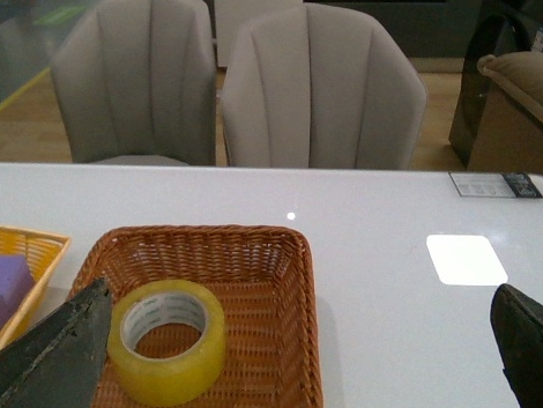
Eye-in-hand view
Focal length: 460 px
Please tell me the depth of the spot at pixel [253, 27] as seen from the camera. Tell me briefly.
Somewhere near 39.5 inches.
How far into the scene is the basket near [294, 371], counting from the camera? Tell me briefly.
Approximately 16.9 inches.
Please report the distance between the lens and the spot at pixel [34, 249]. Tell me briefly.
It's roughly 22.0 inches from the lens.
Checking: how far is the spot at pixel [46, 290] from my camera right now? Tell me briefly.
21.7 inches.
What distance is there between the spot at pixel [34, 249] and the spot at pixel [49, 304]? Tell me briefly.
Straight line: 2.9 inches.
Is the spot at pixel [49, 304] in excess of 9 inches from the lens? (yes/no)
Yes.
